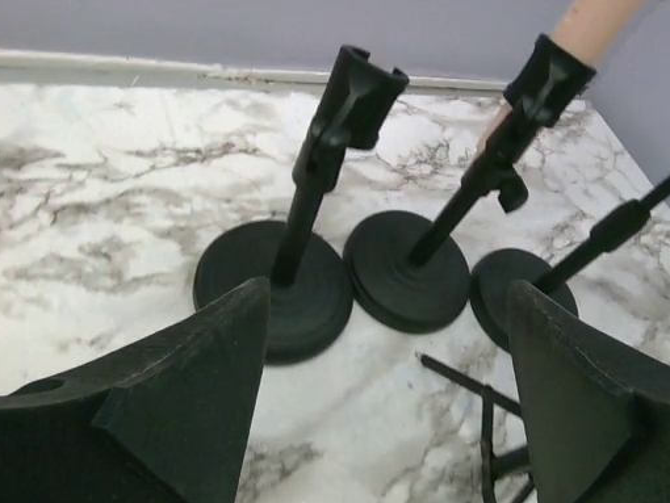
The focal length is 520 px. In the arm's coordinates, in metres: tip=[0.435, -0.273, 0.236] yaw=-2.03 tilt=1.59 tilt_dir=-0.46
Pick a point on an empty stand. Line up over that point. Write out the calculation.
Empty stand: pixel (309, 195)
Where the gripper would land: (245, 480)
Gap right in the image ~ -0.013 m, ignoring height (the point only appears right of the landing spot because of the viewpoint)
Gap up in the image ~ 0.112 m
Image right, in the arm's axes = (cos(yaw), sin(yaw)) = (cos(-2.03), sin(-2.03)) = (-0.443, -0.896)
Image up, in the arm's axes = (-sin(yaw), cos(yaw)) = (0.896, -0.443)
Move = gap right * image right + gap up * image up = -0.013 * (-0.443, -0.896) + 0.112 * (0.896, -0.443) = (0.106, -0.038) m
Goal = tip + move = (0.435, -0.273) + (0.106, -0.038) = (0.541, -0.311) m
Length of the move = sqrt(0.106**2 + (-0.038)**2) = 0.113 m
Lined up already (within 0.02 m)? 0.113 >= 0.02, so no
